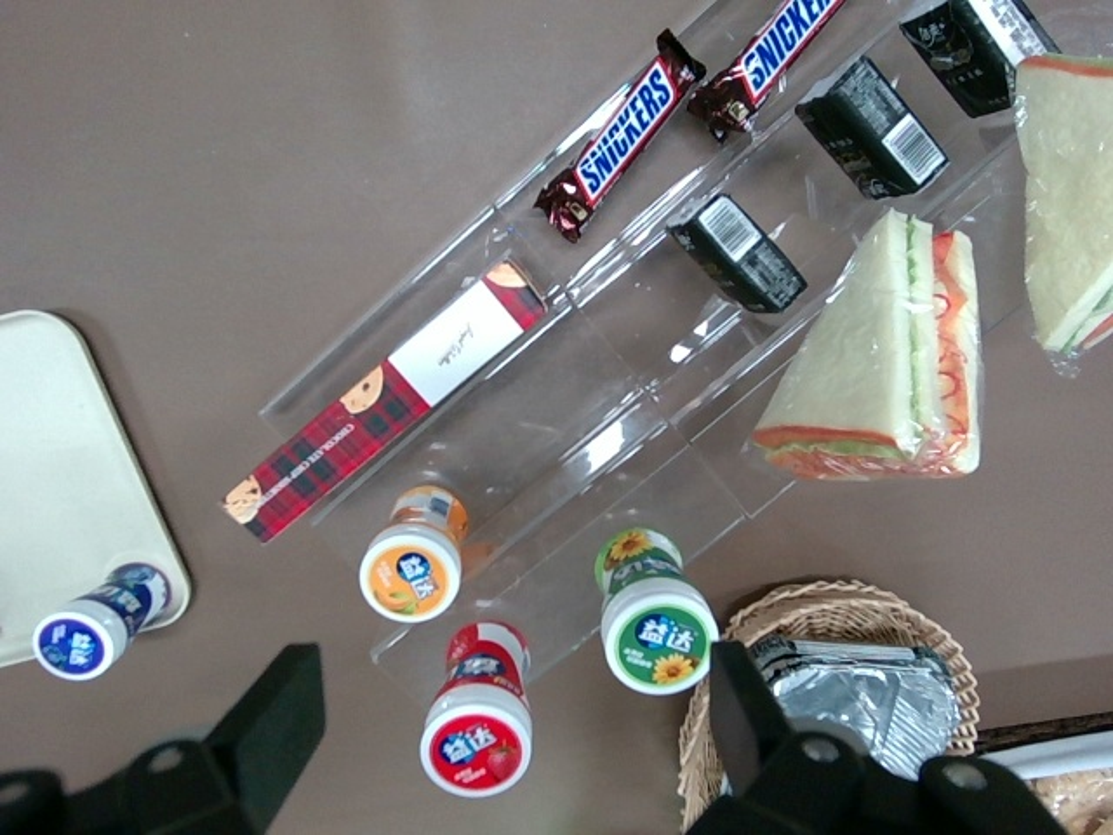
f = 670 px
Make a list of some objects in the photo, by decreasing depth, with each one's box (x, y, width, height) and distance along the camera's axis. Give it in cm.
1. wicker basket: [678, 581, 301, 251], 53.1 cm
2. white plastic tray: [0, 311, 191, 355], 52.7 cm
3. silver foil package: [751, 635, 209, 144], 50.5 cm
4. chocolate bar: [534, 30, 172, 212], 44.4 cm
5. chocolate bar: [687, 0, 158, 143], 43.3 cm
6. chocolate bar: [223, 261, 321, 282], 39.5 cm
7. orange capped bottle: [358, 485, 110, 138], 36.6 cm
8. small black box: [668, 193, 139, 120], 36.1 cm
9. small black box: [795, 56, 153, 142], 34.4 cm
10. wrapped sandwich: [1016, 54, 97, 304], 31.0 cm
11. wrapped sandwich: [753, 210, 228, 268], 28.3 cm

